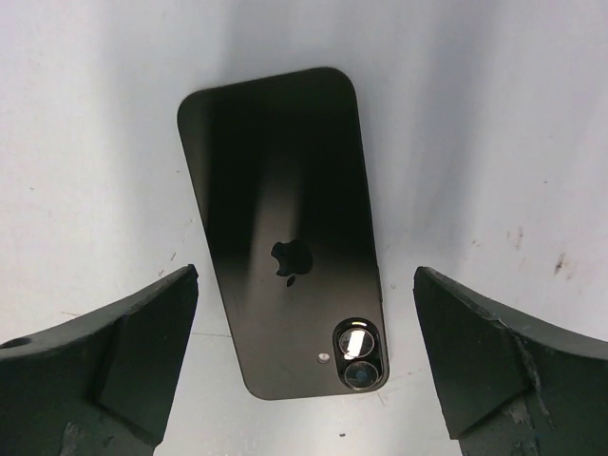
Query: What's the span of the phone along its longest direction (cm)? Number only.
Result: 14.7
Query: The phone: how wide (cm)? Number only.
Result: 7.1
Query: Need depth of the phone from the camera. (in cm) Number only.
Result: 14.8
